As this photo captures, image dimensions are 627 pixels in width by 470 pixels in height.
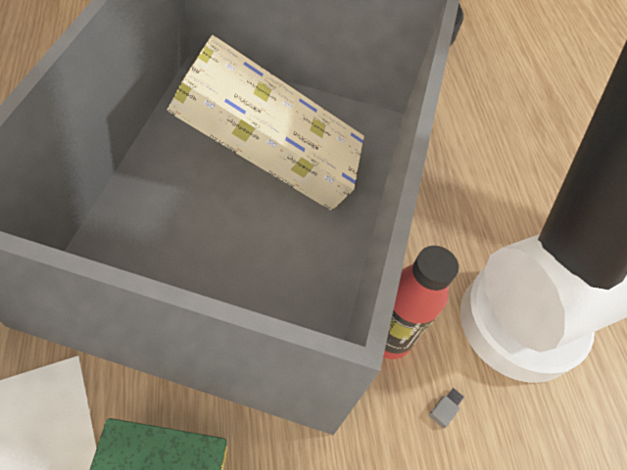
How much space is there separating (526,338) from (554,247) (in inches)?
3.29

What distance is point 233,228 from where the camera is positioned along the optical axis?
0.536 metres

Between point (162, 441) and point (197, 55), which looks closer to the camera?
point (162, 441)

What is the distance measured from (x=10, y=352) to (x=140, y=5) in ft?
1.110

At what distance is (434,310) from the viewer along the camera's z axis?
403 mm

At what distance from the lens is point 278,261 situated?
1.712 feet

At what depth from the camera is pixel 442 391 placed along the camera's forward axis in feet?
1.562

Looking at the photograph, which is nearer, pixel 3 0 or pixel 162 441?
pixel 162 441

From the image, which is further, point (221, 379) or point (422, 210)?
point (422, 210)

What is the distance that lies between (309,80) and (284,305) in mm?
297

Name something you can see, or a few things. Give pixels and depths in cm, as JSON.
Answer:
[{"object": "box", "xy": [268, 123], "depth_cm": 50.0}, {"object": "USB stick", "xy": [447, 408], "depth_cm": 45.9}, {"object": "bottle", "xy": [419, 299], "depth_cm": 39.4}, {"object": "tile", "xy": [29, 421], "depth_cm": 41.6}]

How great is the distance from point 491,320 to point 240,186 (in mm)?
282

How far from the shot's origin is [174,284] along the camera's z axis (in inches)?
19.49

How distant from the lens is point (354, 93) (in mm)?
648

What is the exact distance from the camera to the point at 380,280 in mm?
336

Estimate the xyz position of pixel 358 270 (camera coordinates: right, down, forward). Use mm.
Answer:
(44, 35, 528)

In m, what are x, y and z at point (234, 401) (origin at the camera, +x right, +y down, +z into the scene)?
(-0.066, 0.141, 0.446)

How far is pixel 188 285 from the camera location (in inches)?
19.54
